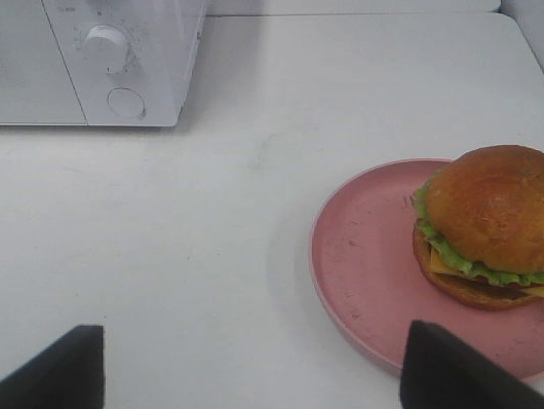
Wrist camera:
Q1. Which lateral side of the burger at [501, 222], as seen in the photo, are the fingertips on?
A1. left

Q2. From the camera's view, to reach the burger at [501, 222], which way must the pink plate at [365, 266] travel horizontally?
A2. right

